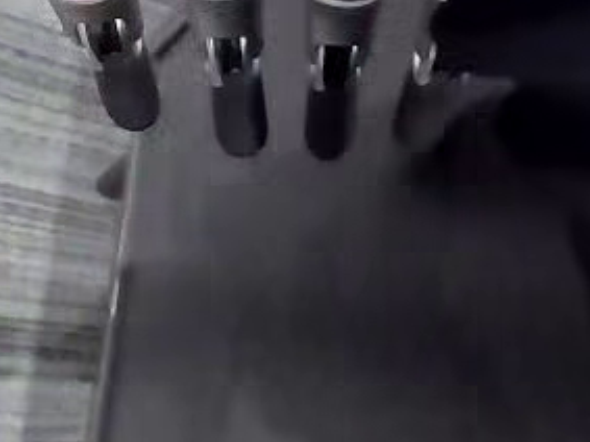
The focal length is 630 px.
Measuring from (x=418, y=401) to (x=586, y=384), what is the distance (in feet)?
0.16

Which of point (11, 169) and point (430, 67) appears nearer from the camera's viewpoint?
point (430, 67)

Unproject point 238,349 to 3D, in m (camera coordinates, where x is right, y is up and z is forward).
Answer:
(-0.021, -0.050, 0.245)

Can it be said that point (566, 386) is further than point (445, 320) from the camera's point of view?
No

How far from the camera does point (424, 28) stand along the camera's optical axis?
17.5cm

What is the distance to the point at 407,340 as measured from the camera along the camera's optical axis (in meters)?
0.15

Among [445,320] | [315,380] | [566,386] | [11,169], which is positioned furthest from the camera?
[11,169]

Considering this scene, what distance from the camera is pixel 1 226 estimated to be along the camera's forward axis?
0.57 m

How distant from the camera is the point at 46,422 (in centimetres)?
58.4

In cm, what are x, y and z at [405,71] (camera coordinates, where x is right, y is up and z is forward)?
(3.2, 4.3, 17.7)

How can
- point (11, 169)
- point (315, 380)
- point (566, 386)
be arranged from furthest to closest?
point (11, 169) > point (315, 380) > point (566, 386)

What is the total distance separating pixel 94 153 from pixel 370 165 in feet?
1.55

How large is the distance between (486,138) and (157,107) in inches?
3.32

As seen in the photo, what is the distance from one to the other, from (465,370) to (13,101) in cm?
54.1

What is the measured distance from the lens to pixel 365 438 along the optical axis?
6.32 inches

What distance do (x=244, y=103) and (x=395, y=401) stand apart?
3.32 inches

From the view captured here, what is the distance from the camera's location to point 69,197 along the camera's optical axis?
1.944ft

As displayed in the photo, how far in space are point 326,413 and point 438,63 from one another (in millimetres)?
130

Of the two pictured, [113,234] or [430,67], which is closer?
[430,67]

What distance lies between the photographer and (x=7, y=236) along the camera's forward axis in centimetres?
57.2

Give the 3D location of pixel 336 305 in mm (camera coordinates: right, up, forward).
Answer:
(12, -25, 185)

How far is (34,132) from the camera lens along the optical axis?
0.58 m

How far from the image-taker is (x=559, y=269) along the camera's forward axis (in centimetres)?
11.4
